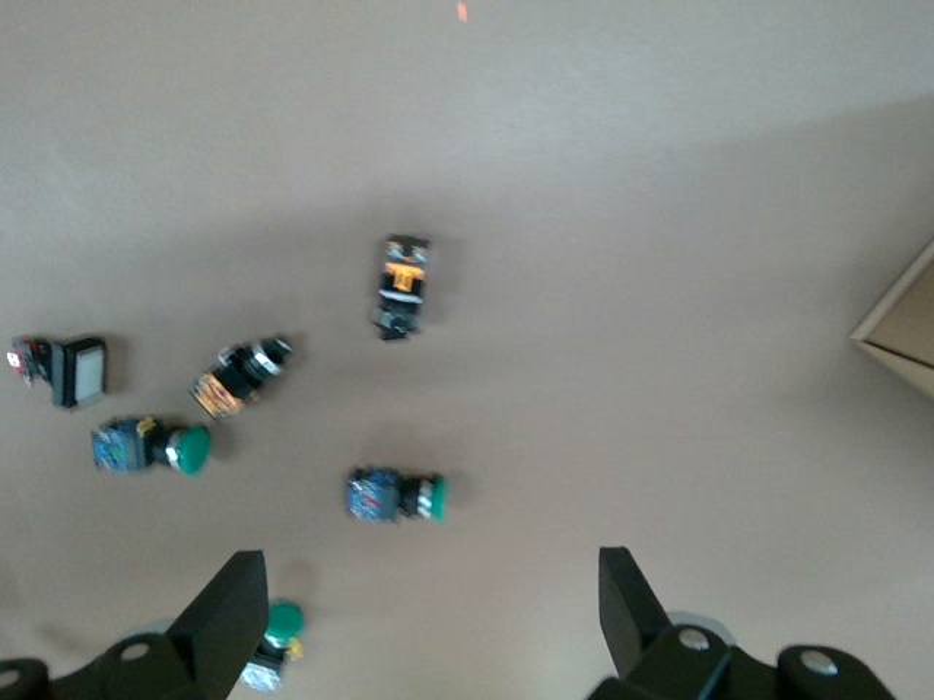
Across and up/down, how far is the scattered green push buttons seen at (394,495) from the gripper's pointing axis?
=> The in-plane displacement from the gripper axis to the scattered green push buttons seen at (394,495) amounts to 4.7 cm to the left and 8.8 cm down.
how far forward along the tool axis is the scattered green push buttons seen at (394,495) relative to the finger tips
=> About 28.1 cm.
